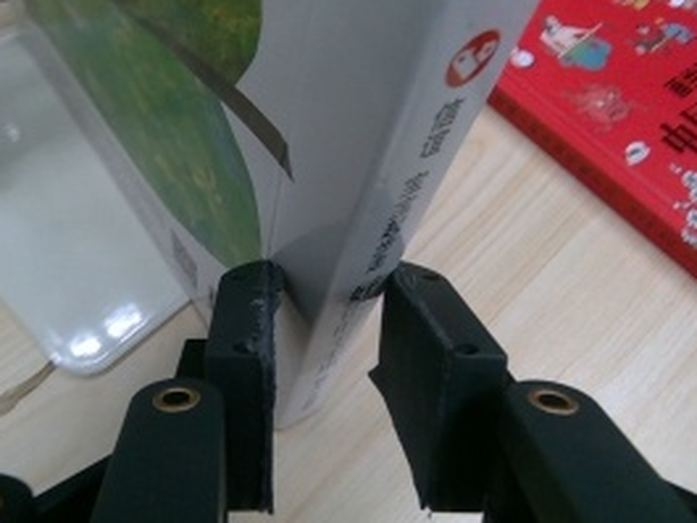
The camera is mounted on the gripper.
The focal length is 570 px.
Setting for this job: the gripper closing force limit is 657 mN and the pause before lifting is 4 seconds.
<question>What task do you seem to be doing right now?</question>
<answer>I seem to be gripping an upright book to pick it up or put it down.</answer>
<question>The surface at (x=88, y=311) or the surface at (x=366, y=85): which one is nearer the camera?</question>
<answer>the surface at (x=366, y=85)</answer>
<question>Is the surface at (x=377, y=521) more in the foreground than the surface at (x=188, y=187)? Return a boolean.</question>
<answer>false</answer>
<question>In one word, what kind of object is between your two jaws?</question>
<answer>Book</answer>
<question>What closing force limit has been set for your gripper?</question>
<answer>The gripper closing force limit is 657 mN.</answer>
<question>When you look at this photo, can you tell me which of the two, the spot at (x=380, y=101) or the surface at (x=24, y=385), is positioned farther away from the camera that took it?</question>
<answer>the surface at (x=24, y=385)</answer>
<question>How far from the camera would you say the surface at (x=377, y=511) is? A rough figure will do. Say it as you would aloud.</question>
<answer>fifteen centimetres</answer>
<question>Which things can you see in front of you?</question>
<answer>I can see a pale book with a green design, a red book with small pictures, a clear or whitish shiny object with rounded corners, a light wood-look surface and my black gripper jaws.</answer>
